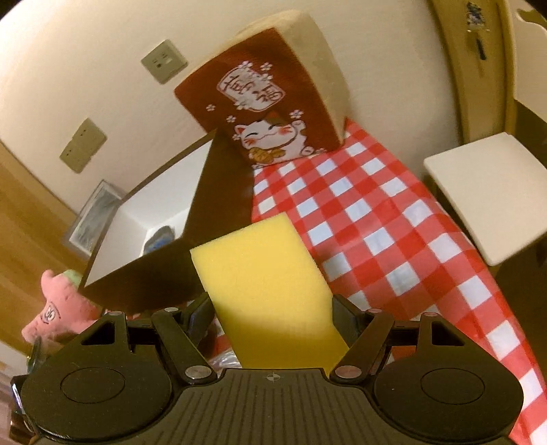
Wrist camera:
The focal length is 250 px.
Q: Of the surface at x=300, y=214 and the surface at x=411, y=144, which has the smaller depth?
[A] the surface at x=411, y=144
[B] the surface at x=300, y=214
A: B
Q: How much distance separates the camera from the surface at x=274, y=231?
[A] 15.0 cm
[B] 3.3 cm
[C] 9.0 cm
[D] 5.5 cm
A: A
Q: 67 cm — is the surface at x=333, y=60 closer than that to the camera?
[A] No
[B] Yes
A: B
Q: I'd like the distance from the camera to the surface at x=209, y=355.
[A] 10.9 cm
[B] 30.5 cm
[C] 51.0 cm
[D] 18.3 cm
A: B
